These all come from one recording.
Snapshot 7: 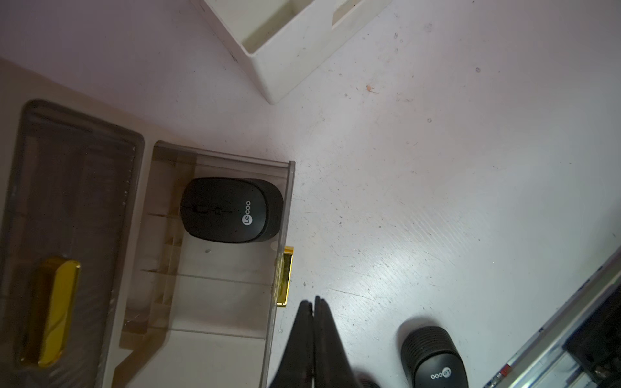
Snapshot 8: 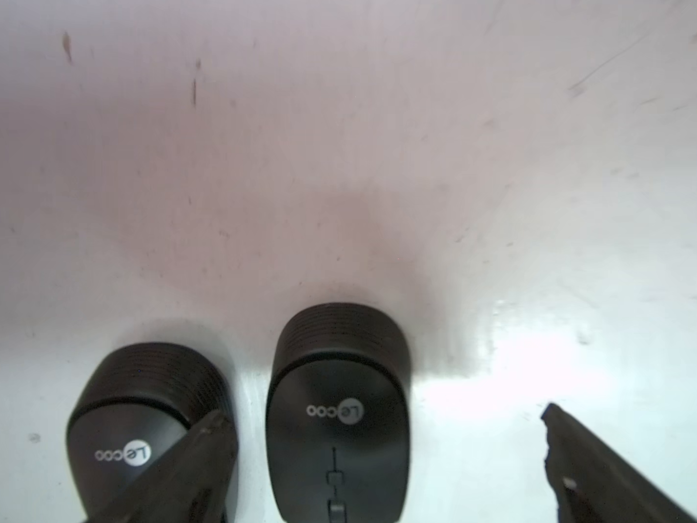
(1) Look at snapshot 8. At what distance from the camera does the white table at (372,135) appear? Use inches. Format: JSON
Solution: {"answer_in": 5.4}
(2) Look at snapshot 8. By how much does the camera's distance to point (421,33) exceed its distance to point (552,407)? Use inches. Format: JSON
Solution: {"answer_in": 1.2}
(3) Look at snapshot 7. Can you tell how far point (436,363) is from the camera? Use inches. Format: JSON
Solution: {"answer_in": 8.8}
